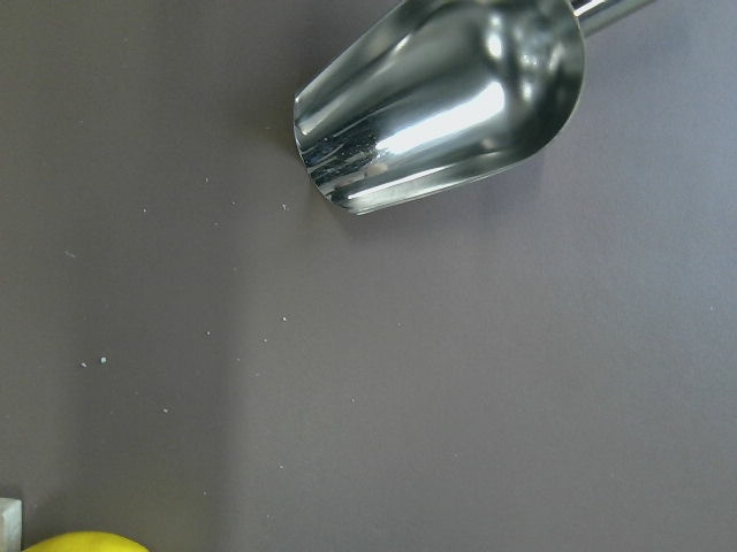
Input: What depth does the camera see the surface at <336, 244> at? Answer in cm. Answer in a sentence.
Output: I'd say 30.2 cm.
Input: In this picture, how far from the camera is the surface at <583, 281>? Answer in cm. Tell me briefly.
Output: About 31.4 cm from the camera.
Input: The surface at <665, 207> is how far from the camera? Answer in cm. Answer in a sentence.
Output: The camera is 31.3 cm from the surface at <665, 207>.
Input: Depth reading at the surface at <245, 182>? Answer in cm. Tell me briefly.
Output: Approximately 29.5 cm.
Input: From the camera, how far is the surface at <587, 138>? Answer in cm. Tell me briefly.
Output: 30.6 cm or so.
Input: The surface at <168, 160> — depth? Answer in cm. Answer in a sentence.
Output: It's 29.1 cm away.
